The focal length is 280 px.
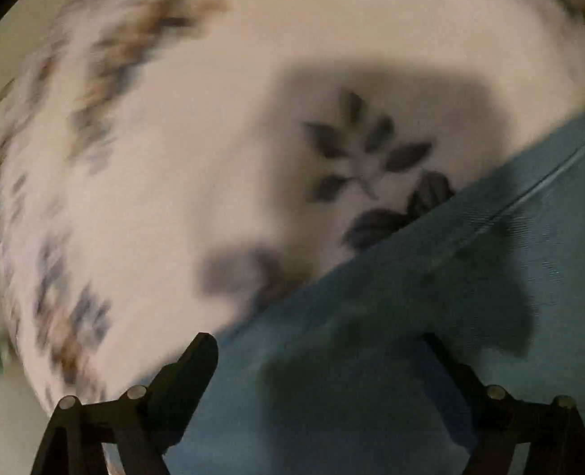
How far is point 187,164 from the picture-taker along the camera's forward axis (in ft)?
0.577

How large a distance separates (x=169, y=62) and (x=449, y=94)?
226mm

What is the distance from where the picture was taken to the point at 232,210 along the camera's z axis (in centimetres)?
16.4

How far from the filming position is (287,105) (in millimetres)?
156

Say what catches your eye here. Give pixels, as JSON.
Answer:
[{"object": "pants", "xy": [470, 358]}]

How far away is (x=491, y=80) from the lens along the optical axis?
4.64 inches

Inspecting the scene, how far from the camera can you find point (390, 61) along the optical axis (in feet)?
0.453

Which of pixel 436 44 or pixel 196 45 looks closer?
pixel 436 44

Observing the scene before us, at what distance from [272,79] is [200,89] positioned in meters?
0.059

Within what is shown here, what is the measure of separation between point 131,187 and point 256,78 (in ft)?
0.422

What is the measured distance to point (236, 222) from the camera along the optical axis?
163mm

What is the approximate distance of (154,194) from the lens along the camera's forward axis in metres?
0.185

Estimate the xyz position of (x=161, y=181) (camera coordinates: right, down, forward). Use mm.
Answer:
(-98, -43, 183)

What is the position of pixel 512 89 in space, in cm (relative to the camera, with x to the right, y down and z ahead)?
(13.7, -10.2, 11.3)

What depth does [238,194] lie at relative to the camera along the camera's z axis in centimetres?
16.3

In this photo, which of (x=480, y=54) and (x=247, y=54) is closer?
(x=480, y=54)

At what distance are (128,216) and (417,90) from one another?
0.227 meters
